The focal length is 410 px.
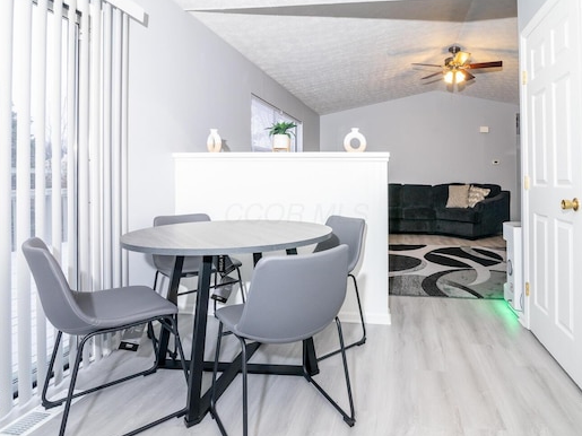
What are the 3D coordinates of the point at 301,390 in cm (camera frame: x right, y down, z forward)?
(5, 81, 194)

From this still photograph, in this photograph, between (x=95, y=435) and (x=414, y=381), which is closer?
(x=95, y=435)

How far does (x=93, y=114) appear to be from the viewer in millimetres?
2271

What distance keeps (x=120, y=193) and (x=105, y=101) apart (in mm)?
540

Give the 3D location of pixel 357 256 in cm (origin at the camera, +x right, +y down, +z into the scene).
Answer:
(38, 22, 231)

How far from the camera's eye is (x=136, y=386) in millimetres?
2013

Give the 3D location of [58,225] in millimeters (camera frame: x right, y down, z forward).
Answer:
(-1142, 36, 2037)

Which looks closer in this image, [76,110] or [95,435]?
[95,435]

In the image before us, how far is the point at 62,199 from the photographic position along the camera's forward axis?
2153mm

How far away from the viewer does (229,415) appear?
1.74 m

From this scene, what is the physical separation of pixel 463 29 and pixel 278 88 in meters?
2.47

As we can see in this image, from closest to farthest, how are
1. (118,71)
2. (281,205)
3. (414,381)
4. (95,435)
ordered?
(95,435) → (414,381) → (118,71) → (281,205)

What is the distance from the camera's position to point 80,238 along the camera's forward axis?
2195mm

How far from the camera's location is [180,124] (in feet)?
10.4

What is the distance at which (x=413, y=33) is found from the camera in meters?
4.75

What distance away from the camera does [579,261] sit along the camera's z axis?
1860 mm

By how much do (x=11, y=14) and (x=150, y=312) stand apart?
137 cm

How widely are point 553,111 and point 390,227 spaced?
213 inches

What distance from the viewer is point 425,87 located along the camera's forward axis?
7975 millimetres

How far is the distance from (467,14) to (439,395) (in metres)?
4.15

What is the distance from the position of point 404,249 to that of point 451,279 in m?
1.83

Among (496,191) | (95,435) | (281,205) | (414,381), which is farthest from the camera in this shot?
(496,191)
